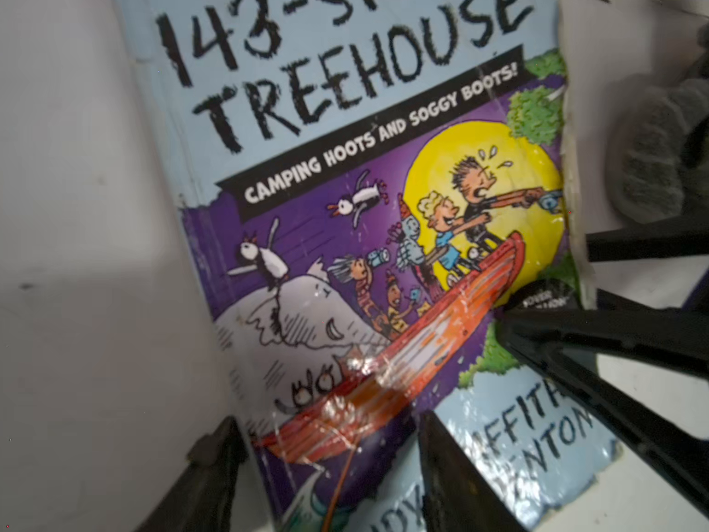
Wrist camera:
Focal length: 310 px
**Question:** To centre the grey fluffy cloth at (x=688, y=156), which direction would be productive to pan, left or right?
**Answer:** right

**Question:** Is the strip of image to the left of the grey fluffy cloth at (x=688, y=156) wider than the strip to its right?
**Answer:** yes

